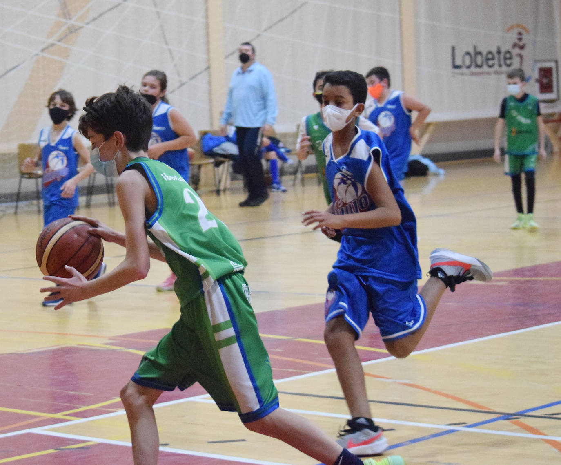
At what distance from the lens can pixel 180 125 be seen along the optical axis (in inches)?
516

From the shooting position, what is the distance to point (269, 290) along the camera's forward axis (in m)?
13.5

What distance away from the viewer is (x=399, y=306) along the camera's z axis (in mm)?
7059

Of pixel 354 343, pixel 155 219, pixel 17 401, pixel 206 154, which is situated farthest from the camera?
pixel 206 154

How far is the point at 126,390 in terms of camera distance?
574 cm

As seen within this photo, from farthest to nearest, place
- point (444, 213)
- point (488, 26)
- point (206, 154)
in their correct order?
point (488, 26), point (206, 154), point (444, 213)

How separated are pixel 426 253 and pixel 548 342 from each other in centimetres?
613

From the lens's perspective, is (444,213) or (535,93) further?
(535,93)

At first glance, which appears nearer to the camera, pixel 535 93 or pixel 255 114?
pixel 255 114

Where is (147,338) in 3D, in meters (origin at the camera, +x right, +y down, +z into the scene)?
(-0.81, 0.65, 10.63)

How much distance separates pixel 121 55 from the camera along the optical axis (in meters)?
28.9

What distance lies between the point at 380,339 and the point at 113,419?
2902 millimetres

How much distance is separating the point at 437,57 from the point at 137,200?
1316 inches

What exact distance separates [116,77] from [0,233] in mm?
7301

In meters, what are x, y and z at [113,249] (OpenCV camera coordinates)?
(-1.77, 0.18, 18.54)

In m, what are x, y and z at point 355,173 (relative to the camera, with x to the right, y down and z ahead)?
(0.31, -0.24, 7.11)

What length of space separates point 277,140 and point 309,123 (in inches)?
648

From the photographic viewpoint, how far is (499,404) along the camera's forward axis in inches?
299

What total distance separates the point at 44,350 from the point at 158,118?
136 inches

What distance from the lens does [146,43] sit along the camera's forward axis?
29441mm

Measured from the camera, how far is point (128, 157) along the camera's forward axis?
5718 millimetres

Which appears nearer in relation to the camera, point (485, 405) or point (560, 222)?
point (485, 405)

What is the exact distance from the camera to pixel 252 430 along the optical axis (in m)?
5.53
